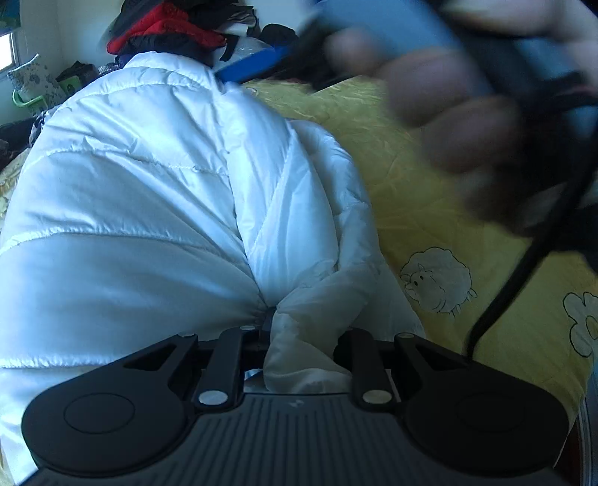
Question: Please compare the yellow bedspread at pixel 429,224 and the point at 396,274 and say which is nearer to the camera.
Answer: the point at 396,274

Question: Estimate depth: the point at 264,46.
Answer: 1330 millimetres

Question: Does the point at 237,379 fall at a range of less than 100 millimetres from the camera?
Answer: yes

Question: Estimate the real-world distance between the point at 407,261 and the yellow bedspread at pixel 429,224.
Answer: 58 millimetres

